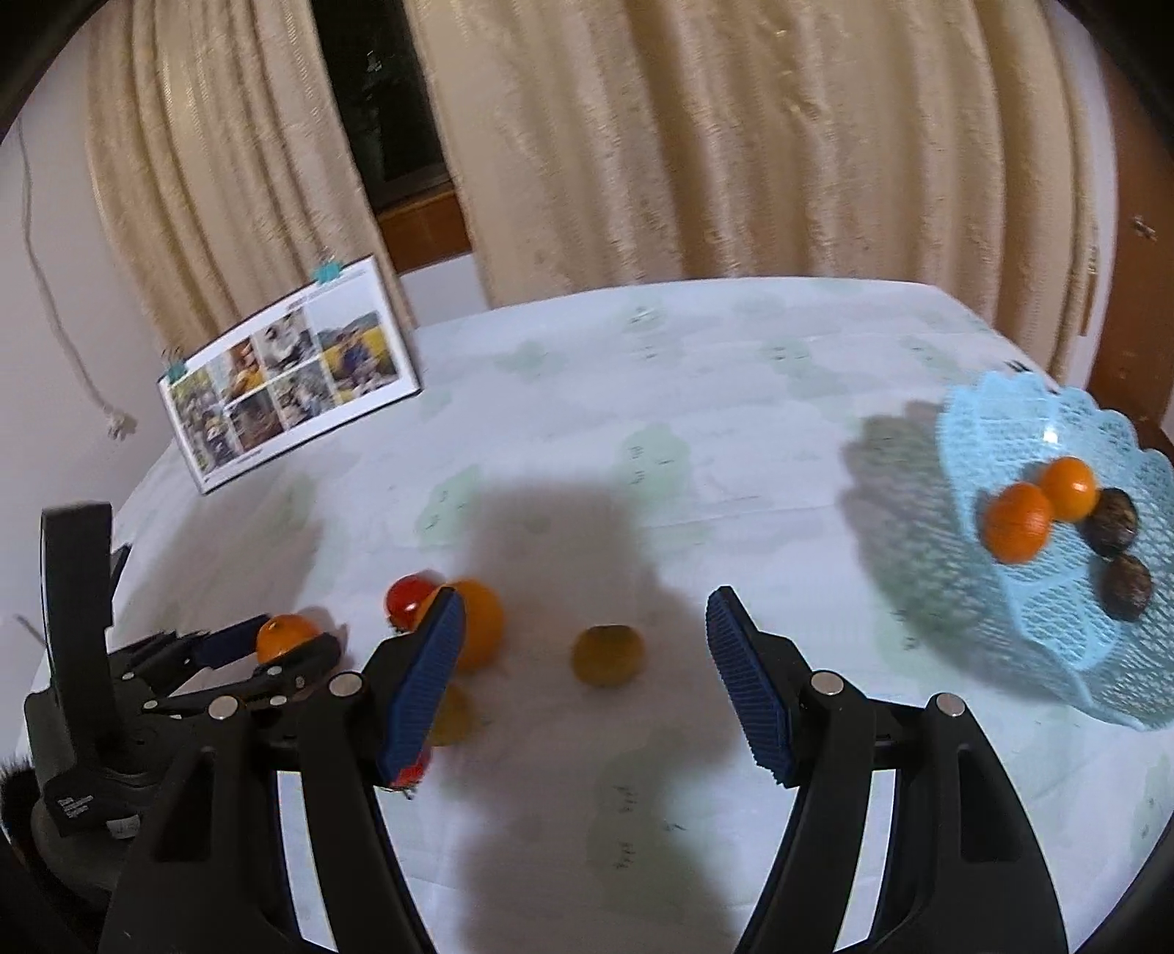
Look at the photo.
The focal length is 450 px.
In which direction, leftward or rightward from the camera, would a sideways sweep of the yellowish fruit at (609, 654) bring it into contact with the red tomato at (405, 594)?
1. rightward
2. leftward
2. leftward

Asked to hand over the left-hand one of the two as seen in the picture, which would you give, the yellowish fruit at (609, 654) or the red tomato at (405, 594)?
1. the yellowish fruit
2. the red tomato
2. the red tomato

